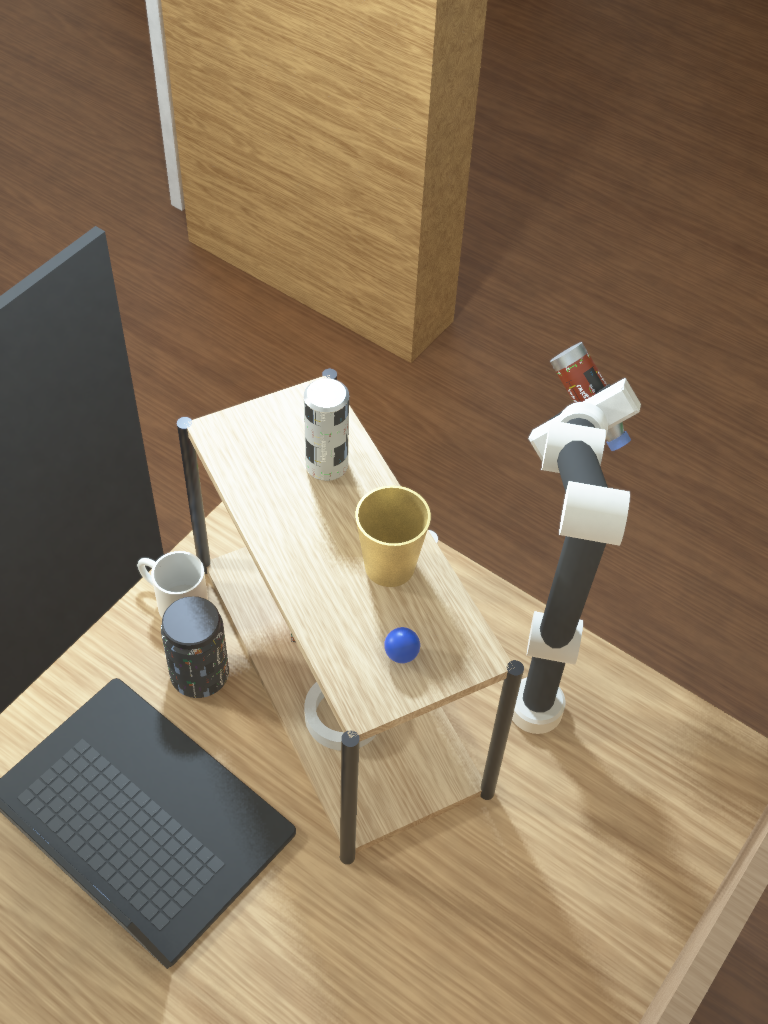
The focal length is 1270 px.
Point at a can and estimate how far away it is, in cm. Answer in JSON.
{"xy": [326, 429], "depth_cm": 148.3}
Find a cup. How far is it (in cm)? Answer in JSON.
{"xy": [391, 525], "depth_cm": 147.8}
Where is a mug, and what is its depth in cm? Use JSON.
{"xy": [174, 577], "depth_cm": 183.1}
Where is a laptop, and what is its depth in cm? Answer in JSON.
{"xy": [143, 819], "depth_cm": 162.2}
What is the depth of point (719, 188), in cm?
342.4
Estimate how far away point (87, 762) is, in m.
1.668
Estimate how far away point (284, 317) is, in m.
3.074
